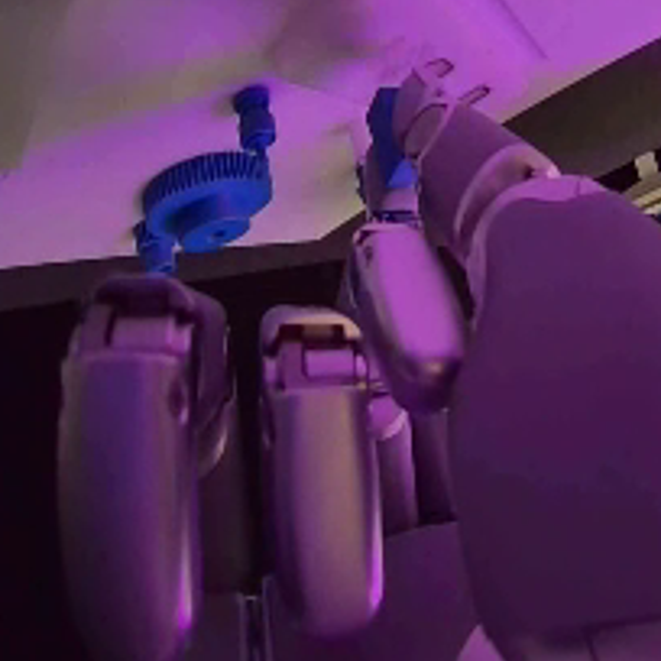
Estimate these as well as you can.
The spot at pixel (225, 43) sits 12 centimeters from the camera.
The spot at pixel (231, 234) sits 21 centimeters from the camera.
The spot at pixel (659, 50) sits 19 centimeters from the camera.
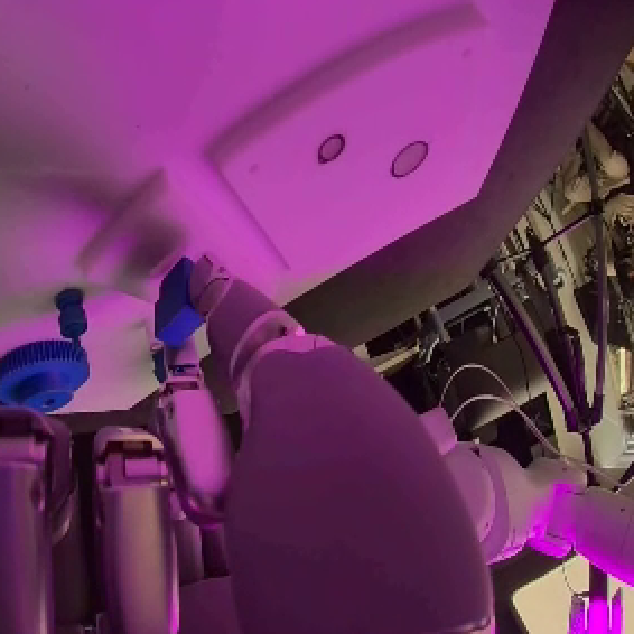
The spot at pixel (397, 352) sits 163 centimeters from the camera.
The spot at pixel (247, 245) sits 15 centimeters from the camera.
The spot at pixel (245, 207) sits 13 centimeters from the camera.
